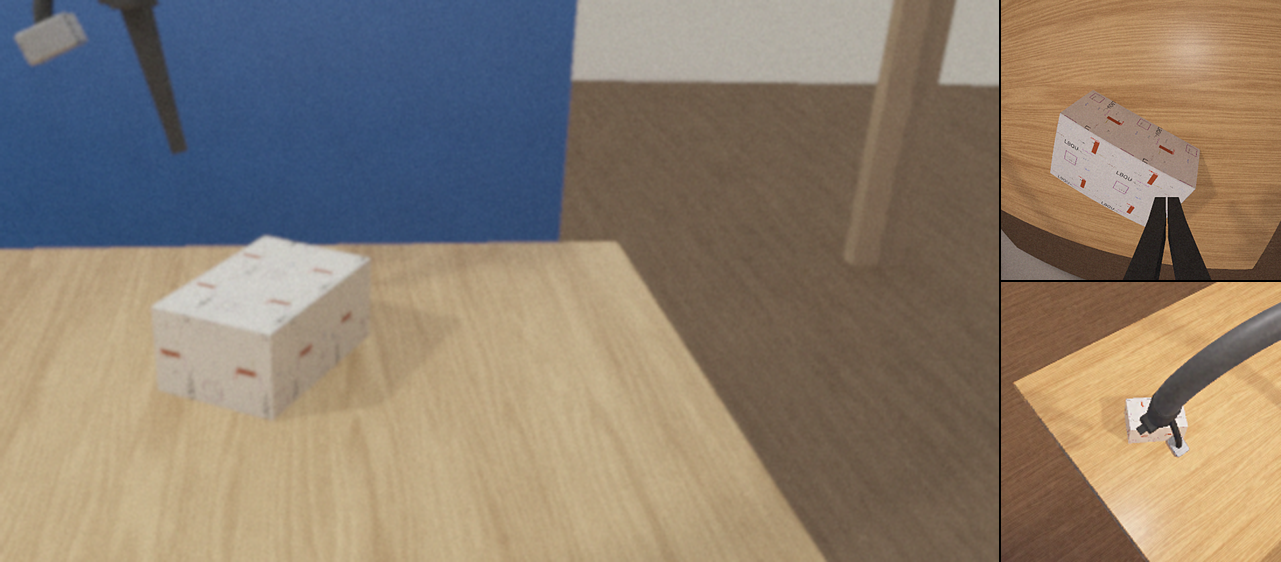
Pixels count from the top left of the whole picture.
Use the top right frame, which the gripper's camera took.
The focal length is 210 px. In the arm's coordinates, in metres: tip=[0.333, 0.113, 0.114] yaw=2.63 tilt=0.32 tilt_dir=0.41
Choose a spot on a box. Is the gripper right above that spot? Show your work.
Box: pixel (1121, 157)
Going straight down, the gripper lands at: (1191, 101)
Gap right in the picture: about -0.057 m
Gap up in the picture: about -0.032 m
Picture right, in the arm's axes = (cos(yaw), sin(yaw)) = (cos(2.63), sin(2.63)) = (-0.872, 0.490)
Picture up, in the arm's axes = (-sin(yaw), cos(yaw)) = (-0.490, -0.872)
Move = gap right * picture right + gap up * picture up = -0.057 * (-0.872, 0.490) + (-0.032) * (-0.490, -0.872) = (0.065, 0.000) m
Goal = tip + move = (0.333, 0.113) + (0.065, 0.000) = (0.398, 0.113) m
Length of the move = sqrt(0.065^2 + 0.000^2) = 0.065 m
Lined up (within 0.02 m)? 0.065 >= 0.02, so no
